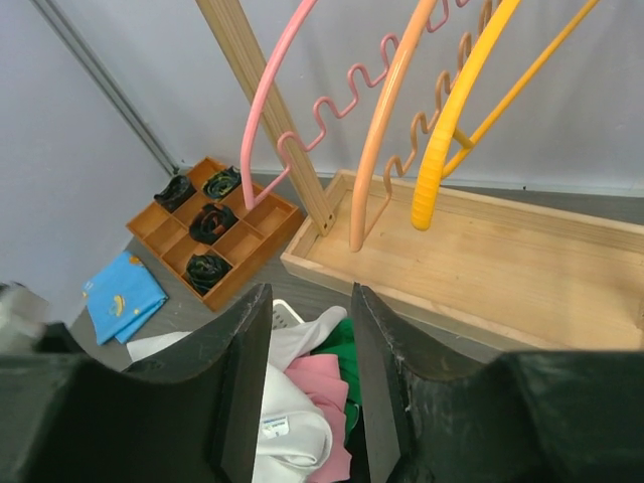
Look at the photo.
what sideways move puts the gripper in line with the wooden post?

left by 10.2cm

what sideways move puts the gripper in line with the green garment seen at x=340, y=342?

right by 3.4cm

How far in front of the end effector tip, along its axis, is the green garment?

15.8cm

How far does the camera sit from the wooden post?

44.4cm

